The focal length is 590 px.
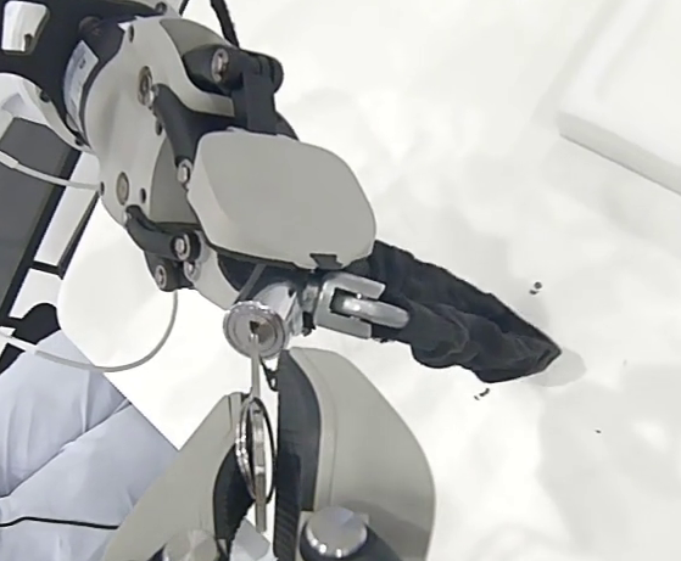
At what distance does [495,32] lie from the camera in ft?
1.604

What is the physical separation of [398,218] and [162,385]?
289mm

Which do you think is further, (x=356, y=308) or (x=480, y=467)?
(x=480, y=467)

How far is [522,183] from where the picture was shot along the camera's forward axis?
1.490 ft

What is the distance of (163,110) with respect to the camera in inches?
7.56

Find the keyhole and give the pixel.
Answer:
(254, 331)

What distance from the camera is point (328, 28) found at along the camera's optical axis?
22.27 inches

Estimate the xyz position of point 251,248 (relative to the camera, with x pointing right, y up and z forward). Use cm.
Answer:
(-2.5, 0.8, 16.1)

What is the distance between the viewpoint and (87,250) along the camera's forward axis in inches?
26.36

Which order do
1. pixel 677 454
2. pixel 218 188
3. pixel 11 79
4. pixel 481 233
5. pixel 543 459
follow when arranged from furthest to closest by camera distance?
pixel 481 233 > pixel 543 459 > pixel 677 454 > pixel 11 79 > pixel 218 188

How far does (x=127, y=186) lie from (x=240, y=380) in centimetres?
32.9

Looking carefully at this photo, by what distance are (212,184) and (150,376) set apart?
18.56 inches

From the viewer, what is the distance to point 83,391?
74.8cm

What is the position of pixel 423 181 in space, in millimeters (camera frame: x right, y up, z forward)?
(62, 76, 491)

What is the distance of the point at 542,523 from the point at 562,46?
1.120 feet

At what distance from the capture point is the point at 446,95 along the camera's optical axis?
49.8 centimetres

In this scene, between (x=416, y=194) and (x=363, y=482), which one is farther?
(x=416, y=194)

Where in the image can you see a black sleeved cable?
[465,325]

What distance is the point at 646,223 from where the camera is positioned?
1.342ft
